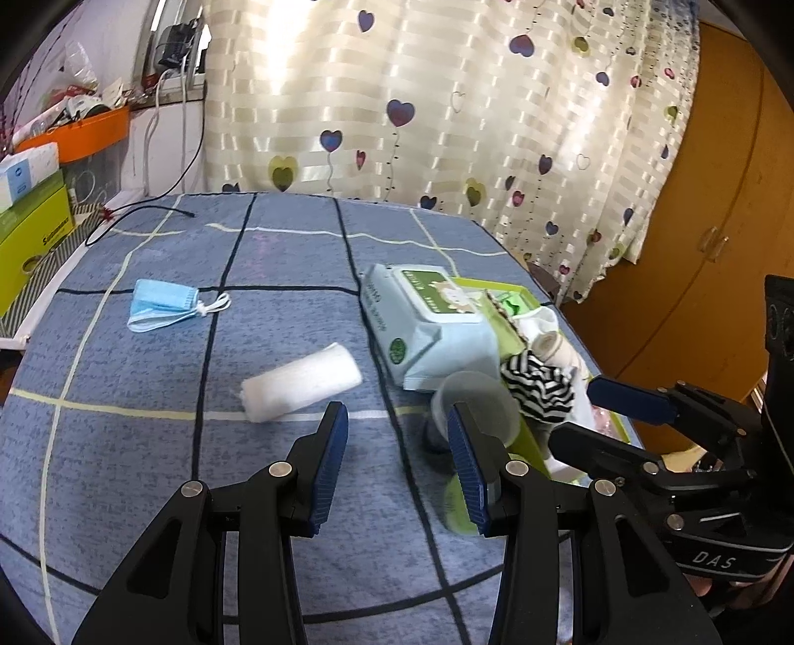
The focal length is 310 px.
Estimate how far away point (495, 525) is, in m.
0.064
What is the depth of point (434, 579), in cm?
16.2
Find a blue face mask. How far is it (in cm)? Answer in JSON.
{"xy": [158, 303], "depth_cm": 23.1}
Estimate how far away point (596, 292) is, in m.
0.972
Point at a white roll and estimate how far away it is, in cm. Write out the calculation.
Pixel: (310, 379)
Endpoints: (290, 362), (308, 405)
Span in pixels = sqrt((308 - 290)^2 + (405 - 362)^2) = 47 px
Actual span ≈ 3.7 cm
Distance = focal length * actual span / span in pixels = 310 * 3.7 / 47 = 24.4 cm
